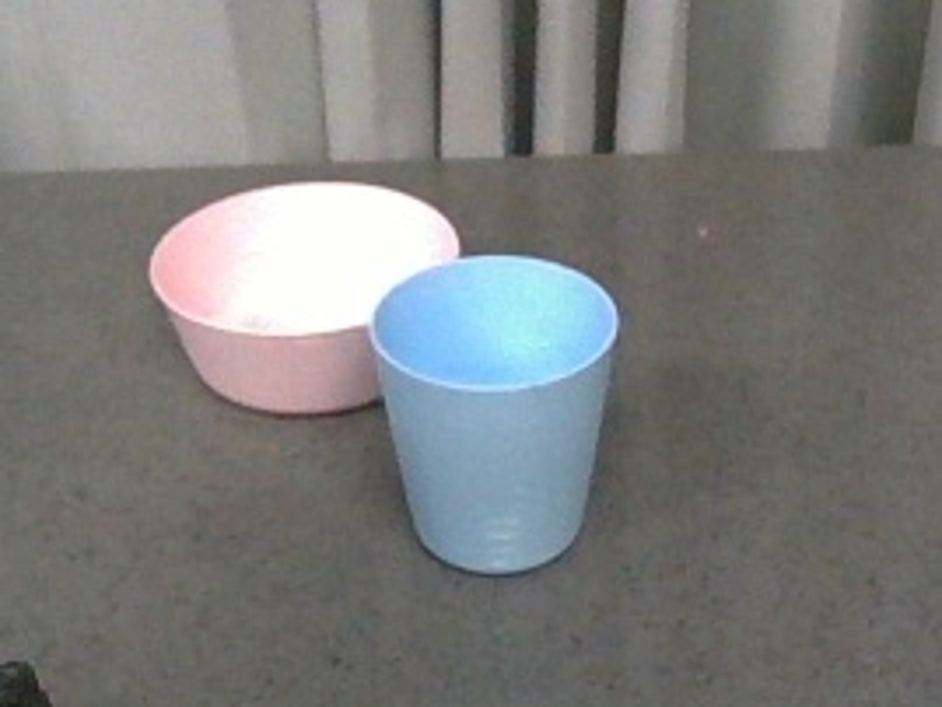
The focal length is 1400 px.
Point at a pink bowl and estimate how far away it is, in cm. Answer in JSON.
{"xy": [274, 278], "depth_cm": 58.3}
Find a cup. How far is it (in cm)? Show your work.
Location: (492, 348)
Opposite edges: (495, 257), (495, 572)
Size in pixels = 572 − 257 = 315 px
Real size ≈ 10.3 cm
Depth = focal length × real size / size in pixels = 1400 × 10.3 / 315 = 45.8 cm
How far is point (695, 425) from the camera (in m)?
0.513
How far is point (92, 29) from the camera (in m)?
0.675
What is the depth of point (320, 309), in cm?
58.4
